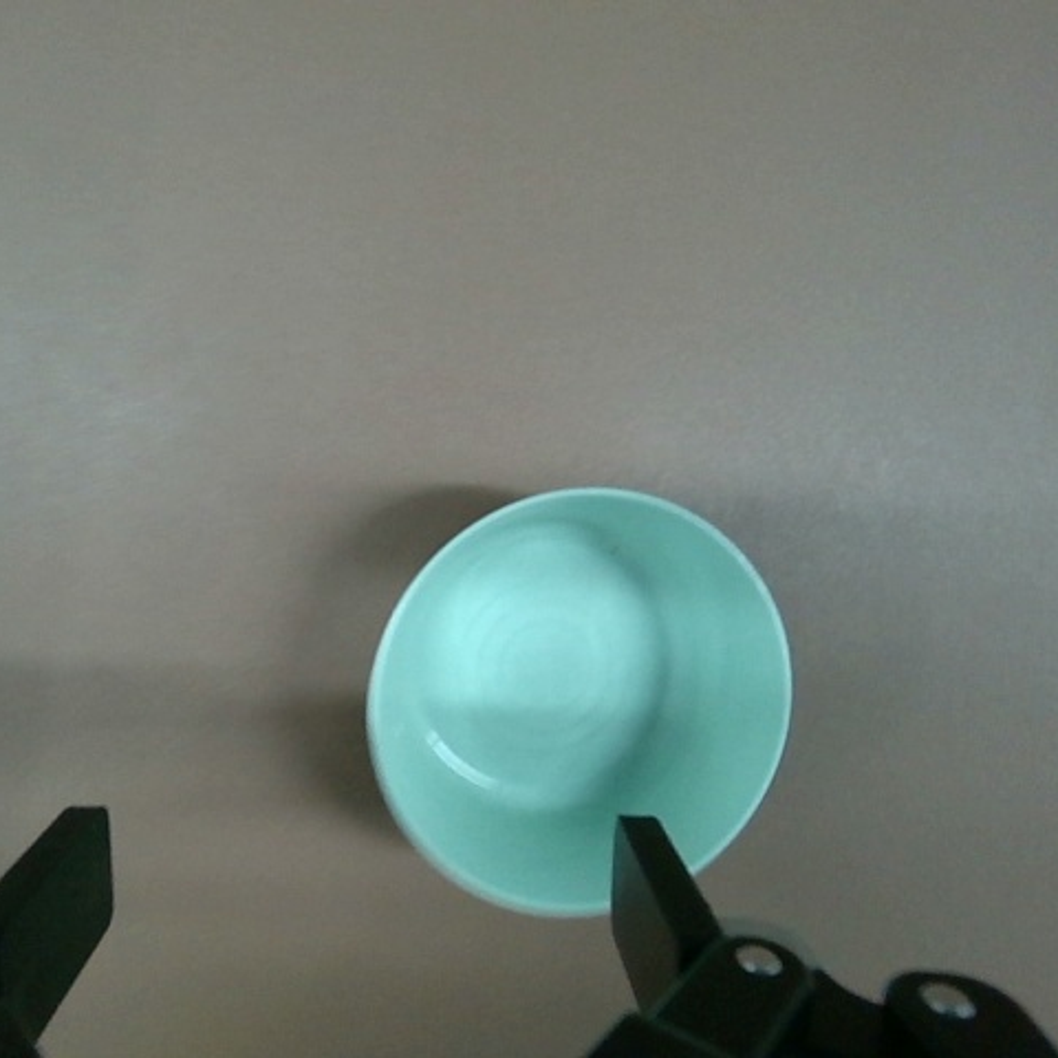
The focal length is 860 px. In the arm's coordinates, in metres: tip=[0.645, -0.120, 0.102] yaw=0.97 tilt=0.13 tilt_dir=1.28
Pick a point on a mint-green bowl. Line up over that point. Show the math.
Mint-green bowl: pixel (583, 671)
Spot straight below the gripper: (344, 717)
Offset right in the image ≈ 0.078 m
Offset up in the image ≈ 0.012 m
Image right, in the arm's axes = (cos(yaw), sin(yaw)) = (cos(0.97), sin(0.97)) = (0.565, 0.825)
Image up, in the arm's axes = (-sin(yaw), cos(yaw)) = (-0.825, 0.565)
Move = offset right · image right + offset up · image up = 0.078 · (0.565, 0.825) + 0.012 · (-0.825, 0.565) = (0.034, 0.071) m
Goal = tip + move = (0.645, -0.120) + (0.034, 0.071) = (0.679, -0.049) m
Distance to move = √(0.034² + 0.071²) = 0.079 m
Lined up already (within 0.02 m)? 0.079 ≥ 0.02, so no
